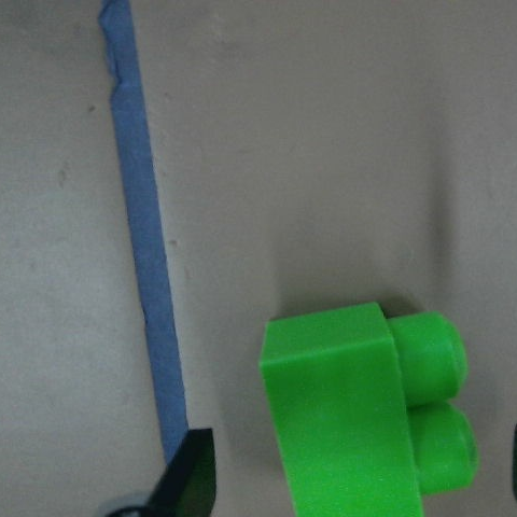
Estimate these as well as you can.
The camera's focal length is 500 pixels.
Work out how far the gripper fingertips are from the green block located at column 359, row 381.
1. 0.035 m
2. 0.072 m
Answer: 1.
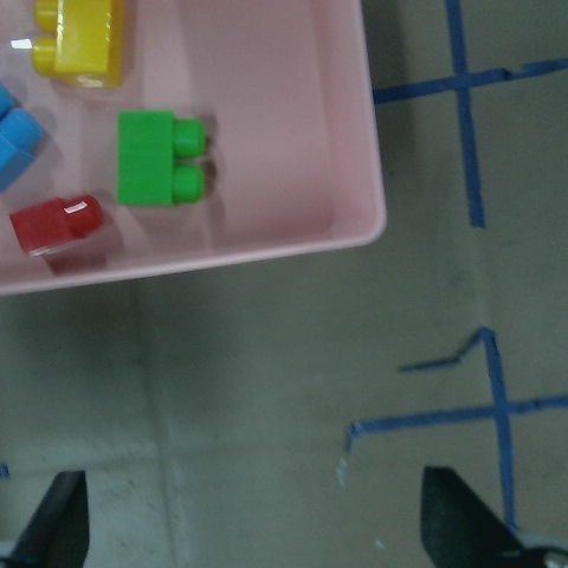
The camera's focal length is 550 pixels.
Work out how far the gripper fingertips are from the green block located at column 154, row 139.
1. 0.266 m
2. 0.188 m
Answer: 1.
